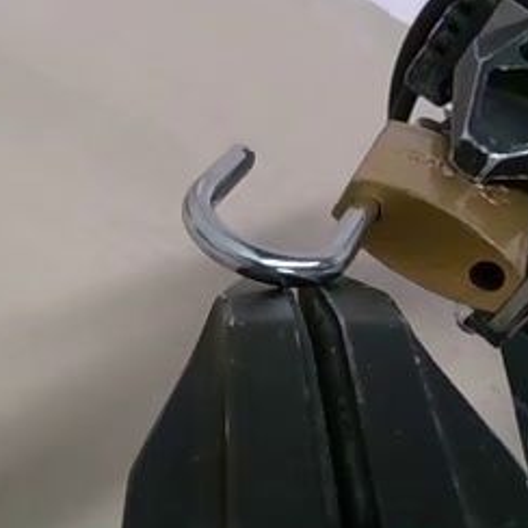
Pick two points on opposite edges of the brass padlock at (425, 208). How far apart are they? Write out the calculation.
Actual span ≈ 2.5 cm
Opposite edges: (359, 164), (525, 275)
Apparent span = sqrt((525 - 359)^2 + (275 - 164)^2) = 200 px
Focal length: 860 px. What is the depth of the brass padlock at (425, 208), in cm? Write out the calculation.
Depth = focal length * actual span / apparent span = 860 * 2.5 / 200 = 10.8 cm
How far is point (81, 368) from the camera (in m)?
0.269
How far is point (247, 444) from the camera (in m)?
0.065
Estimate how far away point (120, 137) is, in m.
0.371
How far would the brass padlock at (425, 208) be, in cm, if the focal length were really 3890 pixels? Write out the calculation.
Depth = focal length * actual span / apparent span = 3890 * 2.5 / 200 = 48.6 cm
